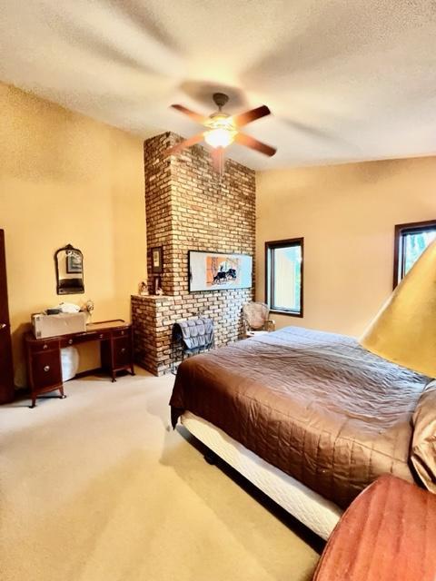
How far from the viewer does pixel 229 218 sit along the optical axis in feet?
15.0

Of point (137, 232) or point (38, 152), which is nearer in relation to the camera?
point (38, 152)

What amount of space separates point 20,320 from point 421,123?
14.8 feet

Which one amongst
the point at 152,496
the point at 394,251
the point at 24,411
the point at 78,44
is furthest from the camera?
the point at 394,251

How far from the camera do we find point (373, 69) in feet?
5.68

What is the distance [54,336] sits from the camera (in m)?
3.00

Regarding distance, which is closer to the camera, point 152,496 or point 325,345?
point 152,496

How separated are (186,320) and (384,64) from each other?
332cm

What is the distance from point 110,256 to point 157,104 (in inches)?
80.1

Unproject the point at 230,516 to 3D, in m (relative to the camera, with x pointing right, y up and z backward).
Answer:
(0.07, -1.36, -1.60)

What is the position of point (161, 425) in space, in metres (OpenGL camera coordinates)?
(-0.54, -1.29, -2.53)

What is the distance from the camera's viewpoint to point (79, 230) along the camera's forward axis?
11.7ft

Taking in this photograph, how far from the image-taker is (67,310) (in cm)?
326

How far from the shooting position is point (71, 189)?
3.45m

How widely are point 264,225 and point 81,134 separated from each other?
3.13m

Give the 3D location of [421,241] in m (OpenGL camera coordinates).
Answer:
(2.52, 0.60, -3.27)

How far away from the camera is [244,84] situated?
2.29m

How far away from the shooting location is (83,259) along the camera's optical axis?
361cm

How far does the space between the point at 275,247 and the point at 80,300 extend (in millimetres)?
3312

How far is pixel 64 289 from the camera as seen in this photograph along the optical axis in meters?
3.45

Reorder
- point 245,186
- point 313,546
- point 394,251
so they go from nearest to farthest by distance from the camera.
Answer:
point 313,546 < point 394,251 < point 245,186

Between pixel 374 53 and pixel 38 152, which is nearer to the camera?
pixel 374 53

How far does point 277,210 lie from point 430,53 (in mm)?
3142
